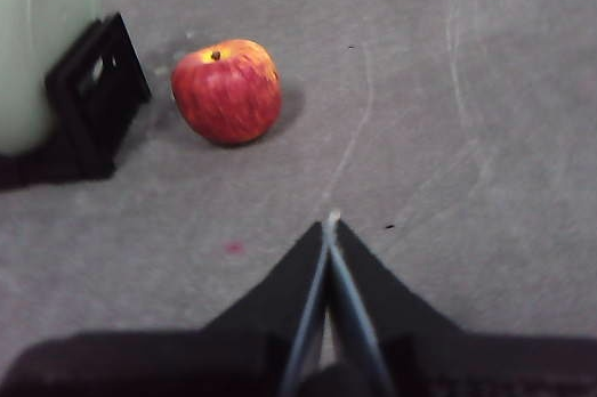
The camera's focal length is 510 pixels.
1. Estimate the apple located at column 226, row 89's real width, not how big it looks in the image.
7.2 centimeters
